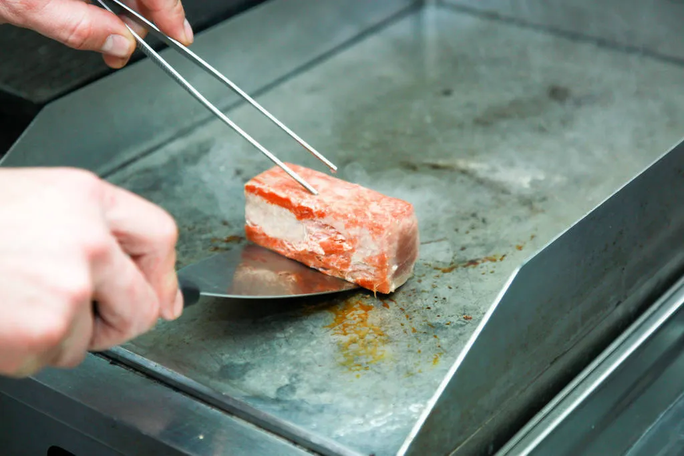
Question: Between the raw tuna block and pixel [107, 147], which is further from where the shot was taken?
Answer: pixel [107, 147]

Question: The metal spatula seen at [254, 277] is how far from the camera, in cm?
Answer: about 74.6 cm

Question: how far the metal spatula seen at [254, 277] from the raw tuna block seen at [334, 227]
Use cm.
Answer: about 5.6 cm

Question: Is distance camera to pixel [353, 230] smaller than 100 cm? Yes or no?
Answer: yes

Question: Say whether pixel [210, 362] is located less than 53 cm from the camera that shot this. Yes or no?
Answer: no

Question: what is distance of pixel [612, 364] to the camera
Use cm.
Answer: about 72.7 cm

Question: How distant is pixel [107, 147] from pixel [353, 230], in cm?
Answer: about 24.5 cm

Question: Let me check the distance from pixel [210, 362] to pixel [612, 364]. Use cm.
Answer: about 23.2 cm

